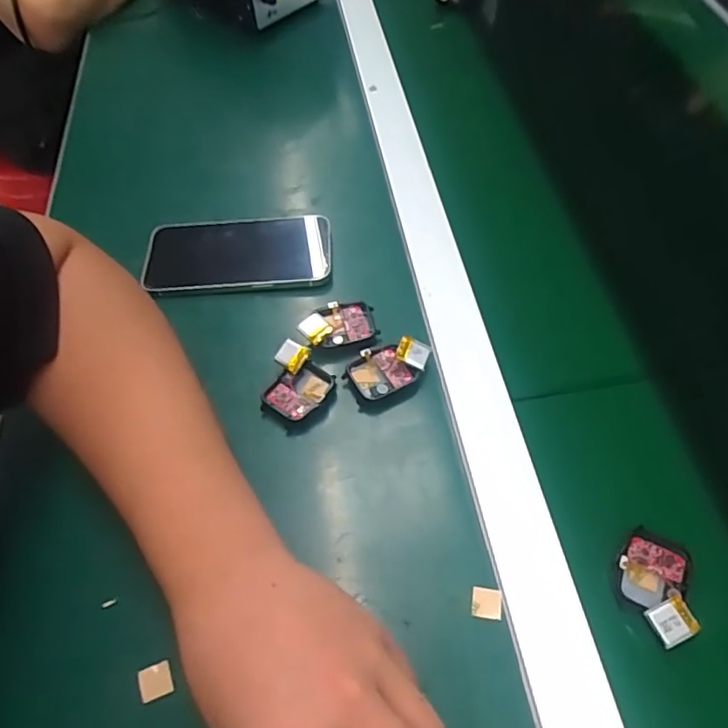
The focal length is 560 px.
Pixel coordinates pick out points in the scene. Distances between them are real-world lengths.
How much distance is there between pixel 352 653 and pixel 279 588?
1.74 inches

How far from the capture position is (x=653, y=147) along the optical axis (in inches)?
51.41

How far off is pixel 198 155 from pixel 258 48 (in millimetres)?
237

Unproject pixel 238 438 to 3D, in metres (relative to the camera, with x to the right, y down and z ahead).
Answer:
(-0.082, 0.049, 0.366)

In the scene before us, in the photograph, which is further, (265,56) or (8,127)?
(8,127)

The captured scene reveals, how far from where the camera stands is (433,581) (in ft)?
1.018

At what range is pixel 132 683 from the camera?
0.947ft

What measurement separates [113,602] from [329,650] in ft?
0.489

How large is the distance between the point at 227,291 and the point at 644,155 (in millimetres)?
1233

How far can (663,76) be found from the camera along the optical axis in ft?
3.683

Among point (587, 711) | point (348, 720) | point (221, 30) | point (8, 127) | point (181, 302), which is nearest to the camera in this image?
point (348, 720)

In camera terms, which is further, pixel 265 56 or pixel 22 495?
pixel 265 56

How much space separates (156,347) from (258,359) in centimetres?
8.2

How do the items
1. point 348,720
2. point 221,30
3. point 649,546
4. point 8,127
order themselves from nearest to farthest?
point 348,720, point 649,546, point 221,30, point 8,127

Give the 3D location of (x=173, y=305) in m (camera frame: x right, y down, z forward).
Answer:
(-0.144, -0.044, 0.429)

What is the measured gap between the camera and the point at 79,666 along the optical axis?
0.290 m

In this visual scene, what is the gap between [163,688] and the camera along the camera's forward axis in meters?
0.286

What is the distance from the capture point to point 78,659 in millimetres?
292

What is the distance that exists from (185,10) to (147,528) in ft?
2.197

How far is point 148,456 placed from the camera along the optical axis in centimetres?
29.0

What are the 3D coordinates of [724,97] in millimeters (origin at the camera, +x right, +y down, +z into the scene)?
(758, -562, 1186)

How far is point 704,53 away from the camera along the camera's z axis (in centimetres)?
104.7
